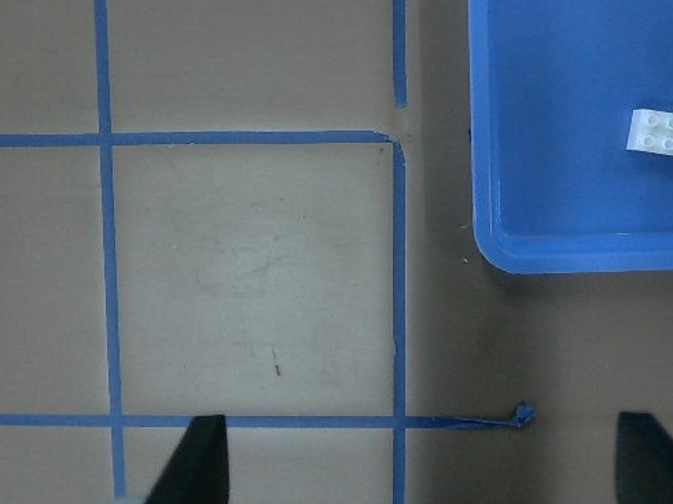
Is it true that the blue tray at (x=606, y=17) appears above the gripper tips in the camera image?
Yep
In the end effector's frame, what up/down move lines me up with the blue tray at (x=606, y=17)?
Up: 6.1 in
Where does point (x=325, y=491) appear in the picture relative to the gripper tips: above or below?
Below
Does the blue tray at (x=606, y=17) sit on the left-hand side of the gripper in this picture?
Nope
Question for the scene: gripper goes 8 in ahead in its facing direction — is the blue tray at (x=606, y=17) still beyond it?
Yep
